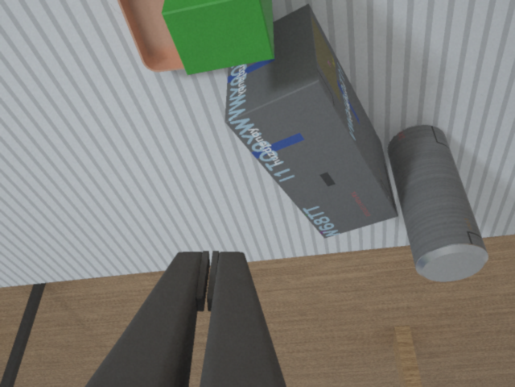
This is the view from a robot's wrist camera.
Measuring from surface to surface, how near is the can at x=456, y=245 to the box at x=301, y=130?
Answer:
0.006 m
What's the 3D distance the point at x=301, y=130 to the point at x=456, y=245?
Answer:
0.143 m
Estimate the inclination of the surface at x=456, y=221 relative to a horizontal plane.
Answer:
90 deg
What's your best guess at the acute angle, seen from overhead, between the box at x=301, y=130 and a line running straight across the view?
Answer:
60 deg
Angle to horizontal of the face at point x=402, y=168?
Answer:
90 deg
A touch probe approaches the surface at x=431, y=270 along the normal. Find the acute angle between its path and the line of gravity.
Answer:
0 deg
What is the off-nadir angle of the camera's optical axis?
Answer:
51 deg
